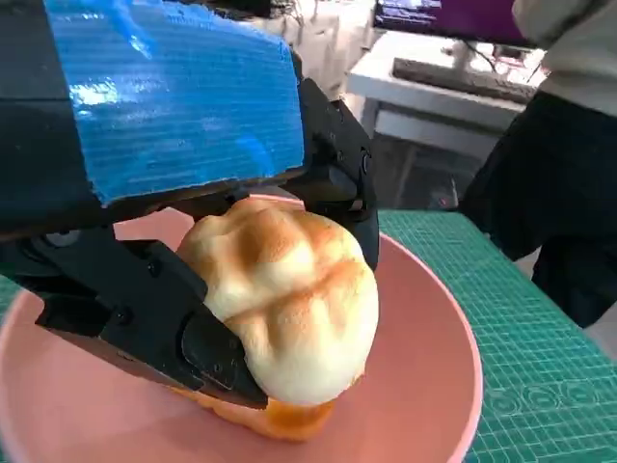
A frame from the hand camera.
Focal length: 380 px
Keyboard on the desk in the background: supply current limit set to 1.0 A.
Query: Roughly how far is the orange bread at column 270, row 420 from pixel column 562, row 342 in the actual scene? (in m)
Result: Roughly 0.272 meters
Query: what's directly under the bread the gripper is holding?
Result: An orange-brown piece sitting on a pink plate is under it.
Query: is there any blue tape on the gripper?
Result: Yes, there's blue tape on it.
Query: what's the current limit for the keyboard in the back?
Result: 1.0 A
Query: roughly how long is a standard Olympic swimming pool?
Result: 50 metres
Query: Need the closer of the orange bread at column 270, row 420 and pixel column 534, row 422 to the camera.
Result: The orange bread at column 270, row 420
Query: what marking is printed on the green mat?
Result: It has a grid of thin, light lines.
Query: So how far away from us is pixel column 390, row 346 in this picture? (in m)
Result: Roughly 0.216 meters
